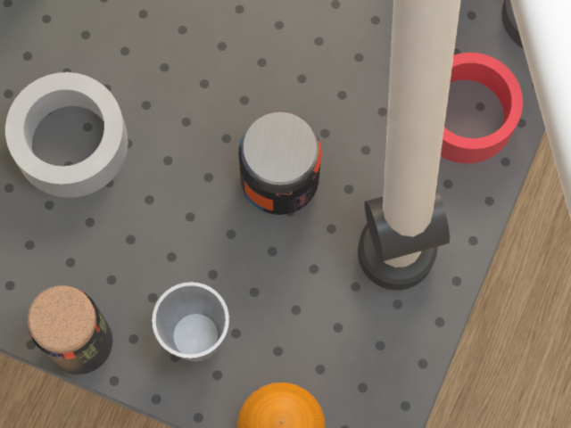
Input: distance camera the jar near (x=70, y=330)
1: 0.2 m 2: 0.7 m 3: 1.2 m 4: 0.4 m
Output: 3
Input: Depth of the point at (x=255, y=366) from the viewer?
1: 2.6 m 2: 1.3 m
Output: 2
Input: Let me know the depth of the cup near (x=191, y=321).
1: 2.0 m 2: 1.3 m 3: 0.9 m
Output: 2
